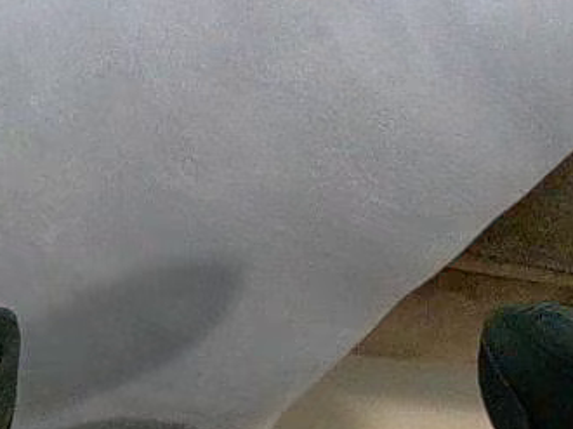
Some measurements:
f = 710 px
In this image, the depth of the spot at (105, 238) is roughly 7.6 in.
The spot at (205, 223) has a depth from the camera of 7.8 in.
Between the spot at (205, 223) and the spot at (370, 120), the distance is 2.1 in.
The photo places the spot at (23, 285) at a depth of 7.6 in.
